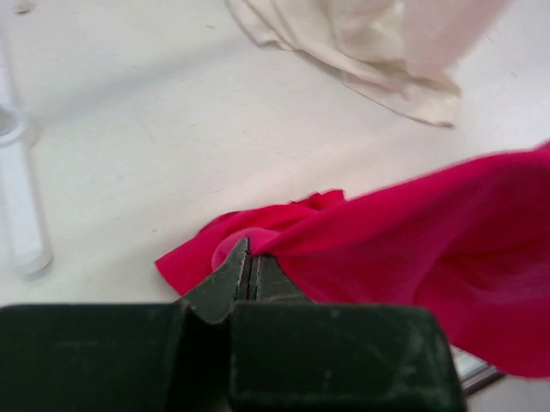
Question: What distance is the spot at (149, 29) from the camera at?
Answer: 48.2 centimeters

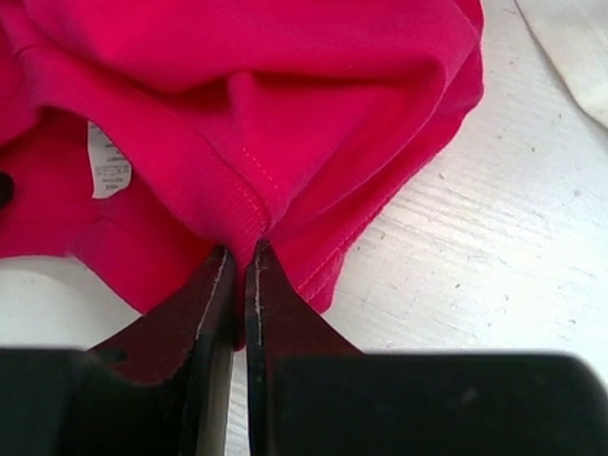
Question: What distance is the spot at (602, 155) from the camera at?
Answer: 23.2 centimeters

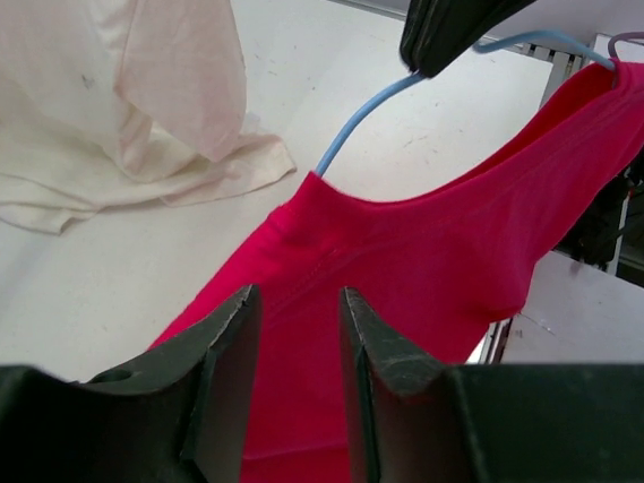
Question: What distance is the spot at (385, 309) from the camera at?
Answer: 26.3 centimeters

